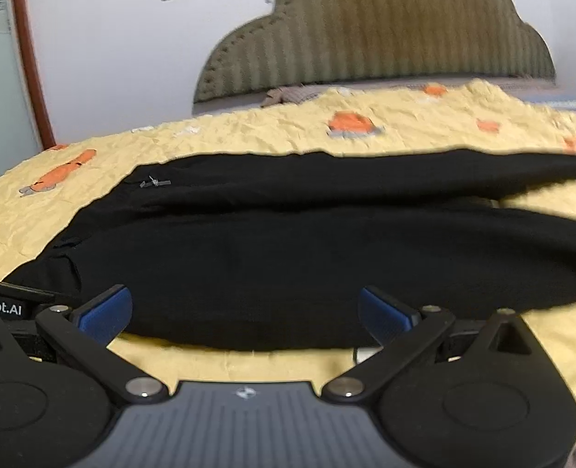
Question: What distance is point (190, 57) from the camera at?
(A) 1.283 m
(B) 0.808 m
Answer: A

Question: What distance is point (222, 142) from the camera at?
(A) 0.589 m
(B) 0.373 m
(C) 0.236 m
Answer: A

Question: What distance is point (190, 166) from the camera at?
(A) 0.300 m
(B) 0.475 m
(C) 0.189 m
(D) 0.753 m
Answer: B

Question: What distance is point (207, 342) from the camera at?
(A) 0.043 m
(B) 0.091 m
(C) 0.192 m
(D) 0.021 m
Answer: C

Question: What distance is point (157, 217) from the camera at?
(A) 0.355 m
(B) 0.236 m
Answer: A

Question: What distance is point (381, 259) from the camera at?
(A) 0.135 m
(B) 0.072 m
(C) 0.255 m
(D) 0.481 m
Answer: C

